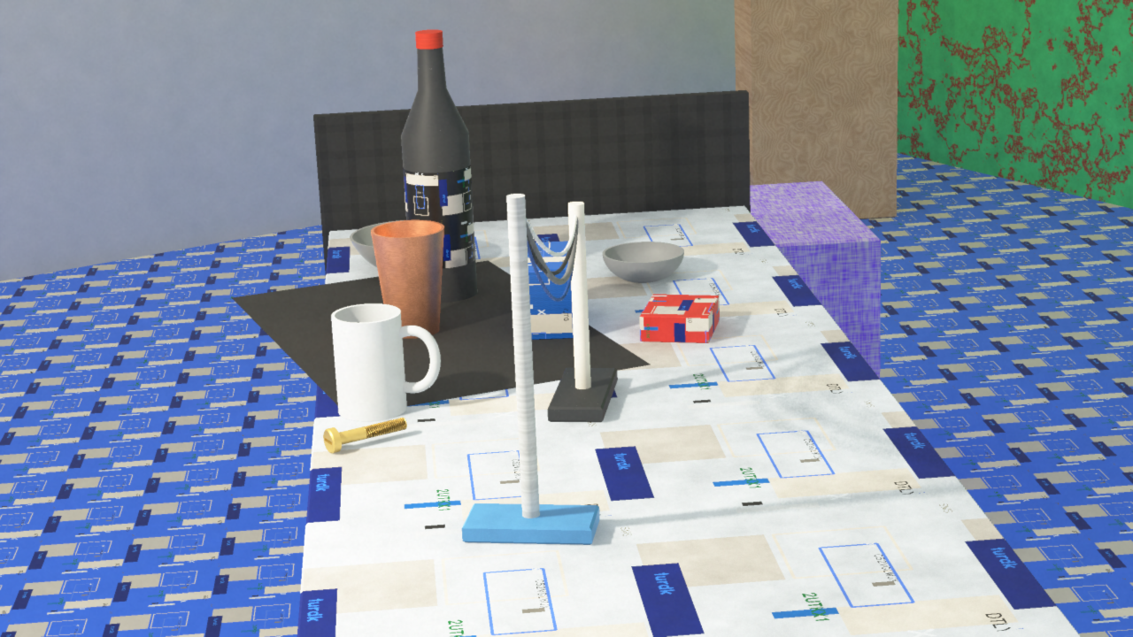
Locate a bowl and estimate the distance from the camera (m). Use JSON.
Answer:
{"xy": [643, 260], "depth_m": 2.357}

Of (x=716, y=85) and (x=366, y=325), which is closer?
(x=366, y=325)

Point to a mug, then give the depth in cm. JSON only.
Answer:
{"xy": [375, 361], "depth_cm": 186.9}

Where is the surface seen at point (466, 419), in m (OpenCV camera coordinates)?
(-0.094, 0.095, 1.879)

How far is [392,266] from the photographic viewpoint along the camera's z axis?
210.5cm

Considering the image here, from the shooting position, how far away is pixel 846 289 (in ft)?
10.677

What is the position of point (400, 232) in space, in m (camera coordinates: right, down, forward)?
(-0.179, -0.093, 2.161)

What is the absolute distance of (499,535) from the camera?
5.217 feet

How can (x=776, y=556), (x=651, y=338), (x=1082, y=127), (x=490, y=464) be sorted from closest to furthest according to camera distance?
(x=776, y=556), (x=490, y=464), (x=651, y=338), (x=1082, y=127)

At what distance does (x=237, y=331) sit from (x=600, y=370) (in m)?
2.672

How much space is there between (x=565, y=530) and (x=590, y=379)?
36.6 centimetres

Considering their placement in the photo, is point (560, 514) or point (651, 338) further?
point (651, 338)

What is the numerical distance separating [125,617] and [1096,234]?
2.888 m

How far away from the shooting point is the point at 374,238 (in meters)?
2.109

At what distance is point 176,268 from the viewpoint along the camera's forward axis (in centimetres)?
506.5

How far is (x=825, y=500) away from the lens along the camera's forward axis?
165.3cm

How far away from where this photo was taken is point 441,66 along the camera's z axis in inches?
87.08

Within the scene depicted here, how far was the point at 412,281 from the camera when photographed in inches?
82.98

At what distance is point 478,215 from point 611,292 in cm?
41.3
